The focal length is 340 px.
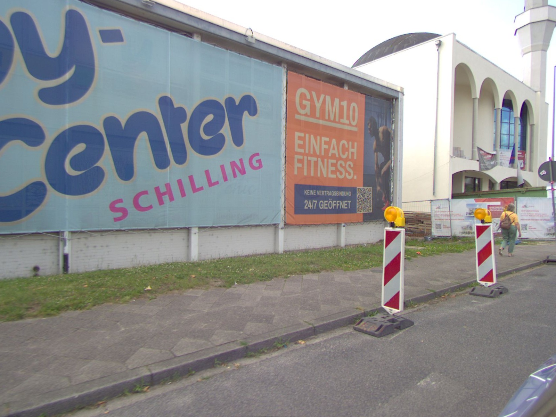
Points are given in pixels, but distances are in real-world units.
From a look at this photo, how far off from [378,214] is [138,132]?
40.3 ft

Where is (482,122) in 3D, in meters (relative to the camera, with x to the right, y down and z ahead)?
(17.06, -6.87, 29.39)

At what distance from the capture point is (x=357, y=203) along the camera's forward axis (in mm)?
16609

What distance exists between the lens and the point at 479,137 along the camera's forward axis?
29.2 meters

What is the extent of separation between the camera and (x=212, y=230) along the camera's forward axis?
12.0 m

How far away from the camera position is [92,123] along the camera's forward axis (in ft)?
30.2

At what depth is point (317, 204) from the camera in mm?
14941

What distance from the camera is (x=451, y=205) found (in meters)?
17.0

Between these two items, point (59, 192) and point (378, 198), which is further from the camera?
point (378, 198)

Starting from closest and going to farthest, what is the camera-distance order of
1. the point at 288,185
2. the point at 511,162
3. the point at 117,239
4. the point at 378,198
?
the point at 117,239 → the point at 288,185 → the point at 378,198 → the point at 511,162

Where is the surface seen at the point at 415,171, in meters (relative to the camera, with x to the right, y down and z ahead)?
(9.25, -2.43, 23.63)

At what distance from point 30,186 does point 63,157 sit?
1037 mm

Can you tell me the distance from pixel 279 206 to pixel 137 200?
5.46 m

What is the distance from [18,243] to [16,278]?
850 mm

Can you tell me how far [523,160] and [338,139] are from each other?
26.7 m

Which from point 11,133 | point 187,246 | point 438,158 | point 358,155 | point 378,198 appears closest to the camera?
point 11,133

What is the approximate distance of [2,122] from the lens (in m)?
7.96

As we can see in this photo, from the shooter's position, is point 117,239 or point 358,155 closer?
point 117,239

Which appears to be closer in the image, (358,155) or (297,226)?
(297,226)

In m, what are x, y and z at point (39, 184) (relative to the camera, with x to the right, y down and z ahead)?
(-6.08, -0.59, 8.54)

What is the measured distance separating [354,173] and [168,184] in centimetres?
910

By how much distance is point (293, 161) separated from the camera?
1393 cm

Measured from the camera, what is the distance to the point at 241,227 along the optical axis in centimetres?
1281
